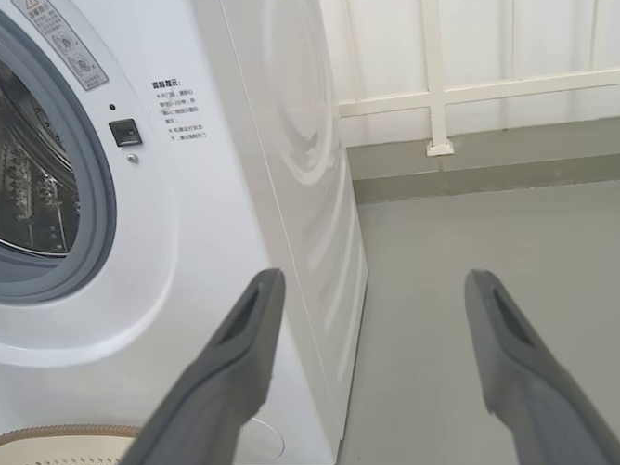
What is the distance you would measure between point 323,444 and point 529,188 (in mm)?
844

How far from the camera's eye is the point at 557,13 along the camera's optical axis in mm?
965

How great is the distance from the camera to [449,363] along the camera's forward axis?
67.3cm

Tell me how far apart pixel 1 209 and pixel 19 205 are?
19mm

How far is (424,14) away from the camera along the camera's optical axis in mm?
968

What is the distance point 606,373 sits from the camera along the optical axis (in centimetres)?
58.6

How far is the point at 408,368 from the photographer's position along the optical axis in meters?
0.69

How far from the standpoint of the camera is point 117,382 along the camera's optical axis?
0.53 meters

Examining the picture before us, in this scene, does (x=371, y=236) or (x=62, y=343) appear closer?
(x=62, y=343)

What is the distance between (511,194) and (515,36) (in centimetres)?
37.6

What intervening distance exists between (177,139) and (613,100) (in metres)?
1.20

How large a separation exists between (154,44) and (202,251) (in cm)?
17.1

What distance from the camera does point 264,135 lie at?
0.40 m

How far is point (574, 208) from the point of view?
0.96m

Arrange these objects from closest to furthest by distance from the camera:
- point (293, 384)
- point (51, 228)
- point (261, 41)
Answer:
point (261, 41) → point (293, 384) → point (51, 228)

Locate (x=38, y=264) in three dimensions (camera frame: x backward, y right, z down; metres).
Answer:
(-0.535, -0.300, 0.035)

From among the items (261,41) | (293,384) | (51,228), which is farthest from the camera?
(51,228)

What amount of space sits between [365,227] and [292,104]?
0.65m

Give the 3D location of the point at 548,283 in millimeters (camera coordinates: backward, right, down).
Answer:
(-769, 421, 91)

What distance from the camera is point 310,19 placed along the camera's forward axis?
1.834 feet

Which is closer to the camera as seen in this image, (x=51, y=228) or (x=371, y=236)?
(x=51, y=228)

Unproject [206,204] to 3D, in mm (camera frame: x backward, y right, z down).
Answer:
(-377, -83, -23)

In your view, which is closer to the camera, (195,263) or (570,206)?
(195,263)
